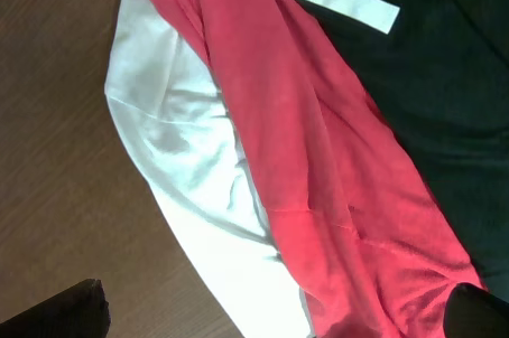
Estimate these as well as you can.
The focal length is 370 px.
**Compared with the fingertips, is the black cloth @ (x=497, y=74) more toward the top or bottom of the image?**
top

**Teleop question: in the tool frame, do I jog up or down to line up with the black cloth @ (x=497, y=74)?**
up

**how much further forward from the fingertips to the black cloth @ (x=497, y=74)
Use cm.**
13.1 cm

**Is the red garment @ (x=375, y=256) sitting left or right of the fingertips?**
right

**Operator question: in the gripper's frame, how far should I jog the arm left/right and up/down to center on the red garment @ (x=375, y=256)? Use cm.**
right: 6.1 cm; down: 7.3 cm

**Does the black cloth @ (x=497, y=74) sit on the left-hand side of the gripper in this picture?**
no

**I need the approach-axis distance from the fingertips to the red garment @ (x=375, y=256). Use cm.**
11.1 cm

